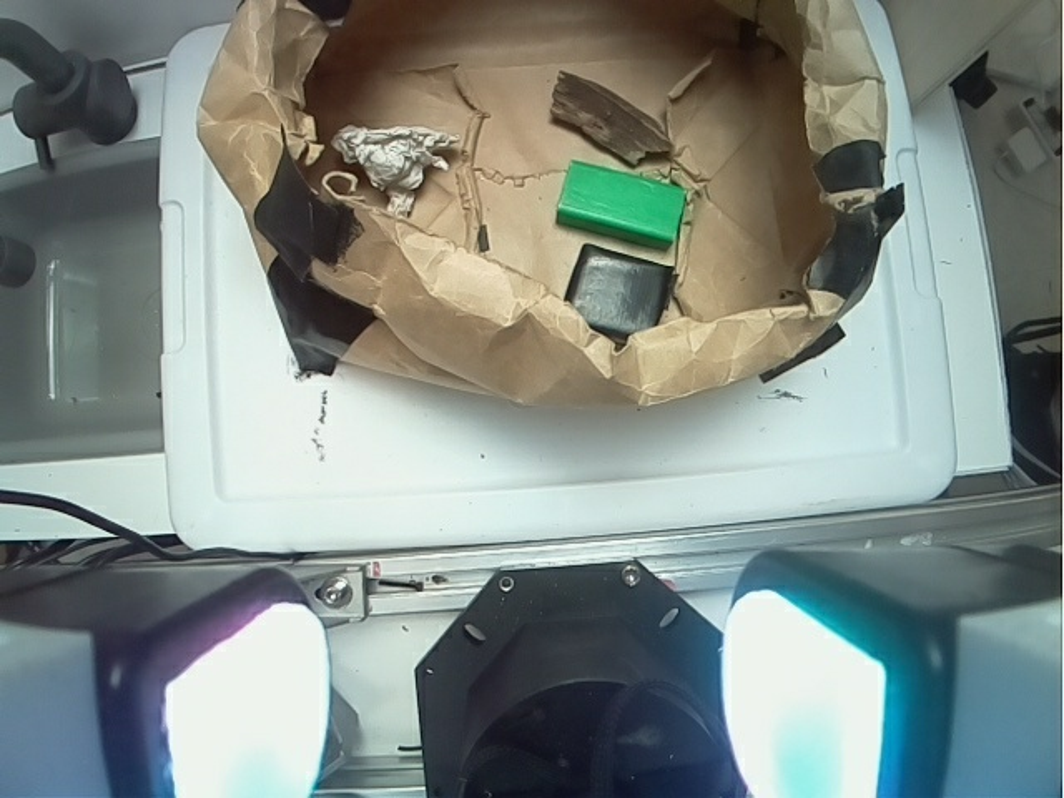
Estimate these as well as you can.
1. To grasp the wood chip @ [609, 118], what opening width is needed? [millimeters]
about 26 mm
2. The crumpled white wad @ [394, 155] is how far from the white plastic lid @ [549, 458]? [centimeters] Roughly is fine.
about 17 cm
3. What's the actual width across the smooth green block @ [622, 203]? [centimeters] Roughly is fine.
about 3 cm
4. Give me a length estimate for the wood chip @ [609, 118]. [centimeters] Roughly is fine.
about 7 cm
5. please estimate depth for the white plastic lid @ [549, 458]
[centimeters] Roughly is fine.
about 28 cm
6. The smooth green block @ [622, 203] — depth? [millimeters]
about 271 mm
